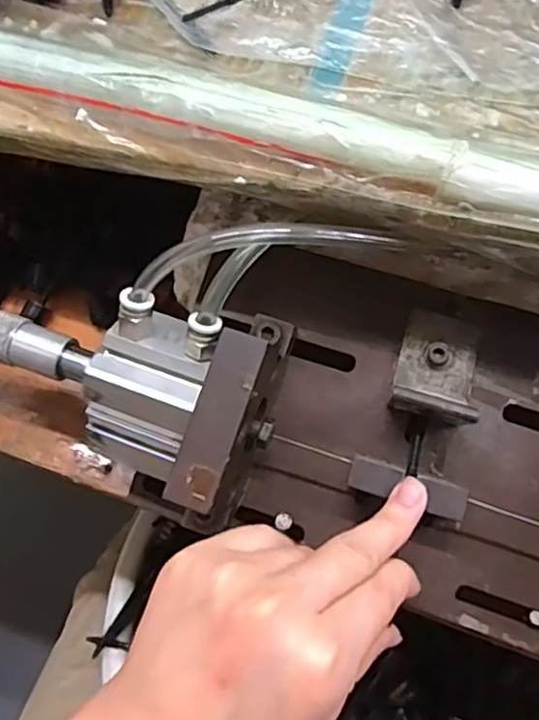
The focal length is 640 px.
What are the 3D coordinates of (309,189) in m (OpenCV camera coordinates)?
(0.016, -0.068, 0.249)

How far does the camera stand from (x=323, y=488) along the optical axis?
12.32 inches

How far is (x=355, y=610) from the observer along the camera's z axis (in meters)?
0.22

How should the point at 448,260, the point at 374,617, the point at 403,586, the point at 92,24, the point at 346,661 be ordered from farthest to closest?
the point at 448,260
the point at 92,24
the point at 403,586
the point at 374,617
the point at 346,661

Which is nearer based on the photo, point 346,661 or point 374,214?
point 346,661

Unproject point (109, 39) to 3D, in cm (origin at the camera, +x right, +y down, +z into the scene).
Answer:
(-7.4, -14.7, 28.3)

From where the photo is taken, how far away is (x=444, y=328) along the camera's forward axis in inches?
12.15

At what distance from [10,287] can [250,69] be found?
0.21m

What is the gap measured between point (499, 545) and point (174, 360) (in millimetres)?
170

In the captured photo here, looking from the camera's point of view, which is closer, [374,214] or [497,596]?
[374,214]

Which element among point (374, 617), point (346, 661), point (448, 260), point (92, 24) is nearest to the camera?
point (346, 661)

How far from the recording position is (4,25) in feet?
0.93

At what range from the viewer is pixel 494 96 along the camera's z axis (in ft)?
0.88

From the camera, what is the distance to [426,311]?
312 millimetres

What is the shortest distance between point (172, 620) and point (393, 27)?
26.5 cm

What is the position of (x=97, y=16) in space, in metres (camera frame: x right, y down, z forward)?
(-0.082, -0.163, 0.292)

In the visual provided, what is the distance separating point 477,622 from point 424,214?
184 millimetres

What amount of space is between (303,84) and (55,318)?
8.19 inches

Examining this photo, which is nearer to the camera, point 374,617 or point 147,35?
point 374,617

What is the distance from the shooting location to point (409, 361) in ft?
1.01

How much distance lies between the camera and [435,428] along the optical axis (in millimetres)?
308

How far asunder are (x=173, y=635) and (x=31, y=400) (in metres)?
0.19

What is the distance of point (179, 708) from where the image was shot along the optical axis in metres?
0.20
